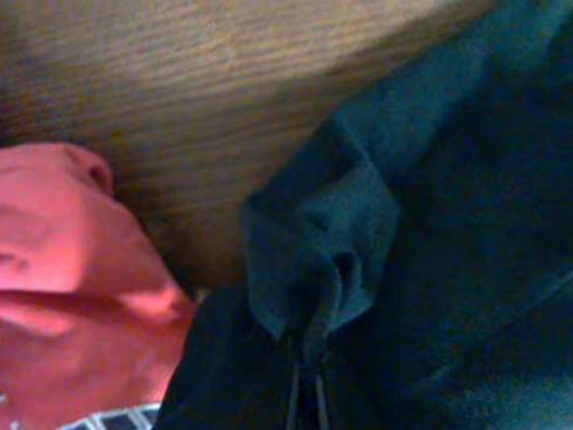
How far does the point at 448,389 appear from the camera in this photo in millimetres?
126

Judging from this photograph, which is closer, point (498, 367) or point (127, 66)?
point (498, 367)

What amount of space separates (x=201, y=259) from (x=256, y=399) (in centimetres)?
11.3

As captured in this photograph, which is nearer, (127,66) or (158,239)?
(127,66)

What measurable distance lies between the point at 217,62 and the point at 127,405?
11.9 cm

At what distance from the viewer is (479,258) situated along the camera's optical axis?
131 millimetres

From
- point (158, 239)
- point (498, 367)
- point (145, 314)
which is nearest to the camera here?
point (498, 367)

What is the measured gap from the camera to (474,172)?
132 millimetres

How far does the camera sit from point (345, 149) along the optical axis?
0.131m

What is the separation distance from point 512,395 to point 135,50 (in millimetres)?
178

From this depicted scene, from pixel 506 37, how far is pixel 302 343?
0.114 meters

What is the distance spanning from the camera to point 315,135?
0.140 m

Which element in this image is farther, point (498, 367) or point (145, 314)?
point (145, 314)

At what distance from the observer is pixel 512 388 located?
0.396 feet

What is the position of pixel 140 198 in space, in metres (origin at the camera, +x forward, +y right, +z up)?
(0.166, -0.061, 0.007)

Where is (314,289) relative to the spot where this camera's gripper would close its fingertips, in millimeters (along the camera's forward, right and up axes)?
(3, 2, 15)

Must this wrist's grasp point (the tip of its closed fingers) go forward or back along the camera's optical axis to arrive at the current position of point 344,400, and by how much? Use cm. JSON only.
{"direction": "back", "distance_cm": 3.4}

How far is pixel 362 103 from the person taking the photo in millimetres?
130

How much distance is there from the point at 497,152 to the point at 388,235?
48 mm

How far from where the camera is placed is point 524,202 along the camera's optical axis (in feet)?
0.424

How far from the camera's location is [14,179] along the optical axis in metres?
0.134

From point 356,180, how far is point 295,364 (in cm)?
6.8

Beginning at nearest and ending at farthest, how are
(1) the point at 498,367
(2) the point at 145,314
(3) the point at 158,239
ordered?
(1) the point at 498,367 → (2) the point at 145,314 → (3) the point at 158,239

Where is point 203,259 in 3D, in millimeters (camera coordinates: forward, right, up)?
(171, -36, -19)

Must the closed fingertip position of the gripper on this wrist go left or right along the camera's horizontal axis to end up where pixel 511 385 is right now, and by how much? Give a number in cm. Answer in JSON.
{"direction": "right", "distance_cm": 6.8}

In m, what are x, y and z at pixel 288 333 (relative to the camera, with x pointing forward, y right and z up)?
(0.091, 0.001, -0.028)

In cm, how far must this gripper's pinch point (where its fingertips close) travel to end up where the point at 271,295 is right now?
1.7
